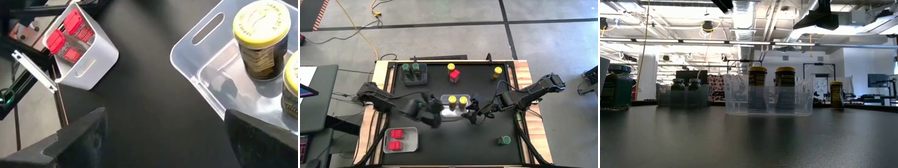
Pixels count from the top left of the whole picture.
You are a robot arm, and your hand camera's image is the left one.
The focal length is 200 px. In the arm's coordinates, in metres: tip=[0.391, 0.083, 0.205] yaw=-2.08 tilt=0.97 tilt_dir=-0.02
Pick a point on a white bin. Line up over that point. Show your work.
White bin: at (94, 63)
Spot straight below the gripper: (243, 153)
Error right in the picture ≈ -0.230 m
Error up in the picture ≈ 0.178 m
Picture right, in the arm's axes = (cos(yaw), sin(yaw)) = (cos(-2.08), sin(-2.08)) = (-0.487, -0.873)
Picture up, in the arm's axes = (-sin(yaw), cos(yaw)) = (0.873, -0.487)
Move = error right · picture right + error up · picture up = -0.230 · (-0.487, -0.873) + 0.178 · (0.873, -0.487) = (0.267, 0.114) m
New position = tip + move = (0.391, 0.083) + (0.267, 0.114) = (0.658, 0.197) m
Distance to move = √(0.267² + 0.114²) = 0.290 m
Lined up before the move (within 0.02 m)? 0.290 ≥ 0.02, so no
